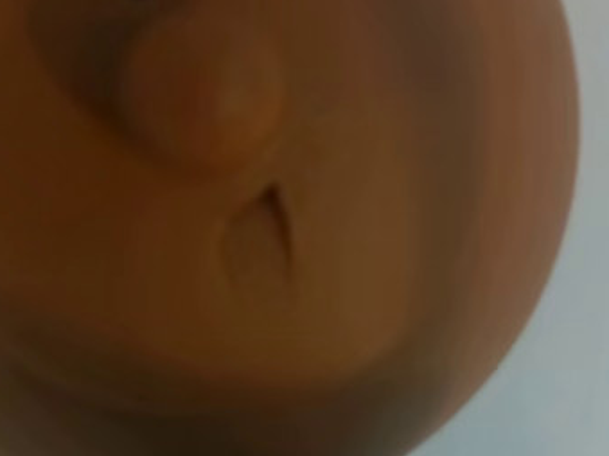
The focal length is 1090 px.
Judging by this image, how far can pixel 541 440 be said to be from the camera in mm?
414

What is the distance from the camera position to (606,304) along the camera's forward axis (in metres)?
0.400

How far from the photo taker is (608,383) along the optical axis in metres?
0.408

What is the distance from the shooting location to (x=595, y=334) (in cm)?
40.3
